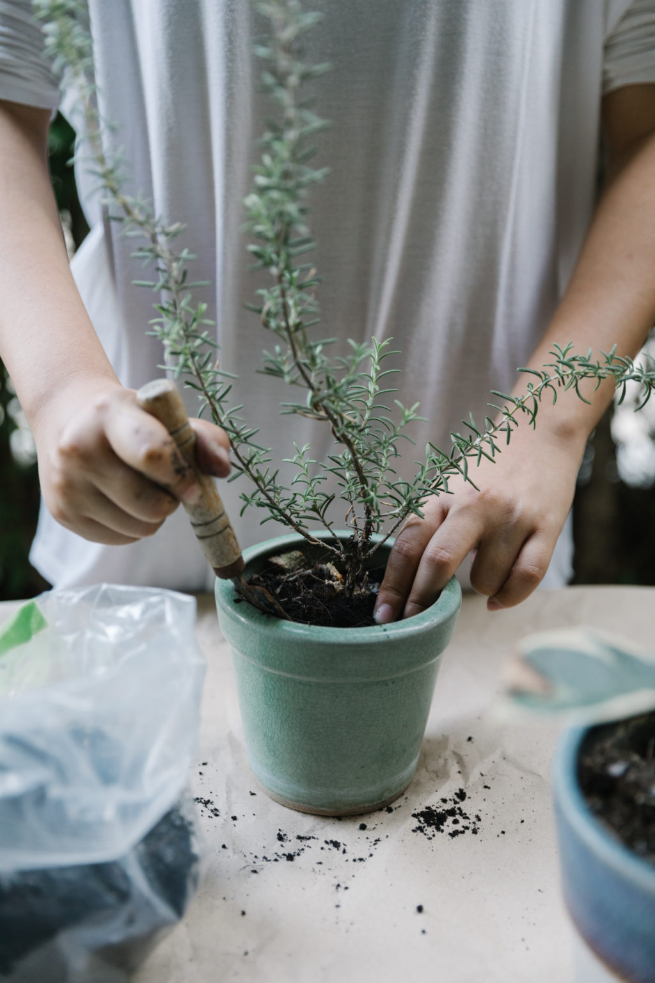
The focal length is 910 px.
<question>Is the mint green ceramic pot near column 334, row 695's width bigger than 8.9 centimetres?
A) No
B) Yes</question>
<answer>B</answer>
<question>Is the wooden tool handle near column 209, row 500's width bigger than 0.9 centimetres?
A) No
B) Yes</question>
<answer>B</answer>
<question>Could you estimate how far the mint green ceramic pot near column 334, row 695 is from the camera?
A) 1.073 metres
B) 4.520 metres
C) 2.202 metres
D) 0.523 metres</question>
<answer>D</answer>
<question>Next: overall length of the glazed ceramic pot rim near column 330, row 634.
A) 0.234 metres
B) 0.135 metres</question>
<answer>B</answer>
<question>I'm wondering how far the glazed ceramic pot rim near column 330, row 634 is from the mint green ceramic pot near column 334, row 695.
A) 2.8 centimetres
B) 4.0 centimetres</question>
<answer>B</answer>
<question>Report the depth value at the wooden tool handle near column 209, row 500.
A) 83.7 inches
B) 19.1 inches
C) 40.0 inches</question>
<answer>B</answer>
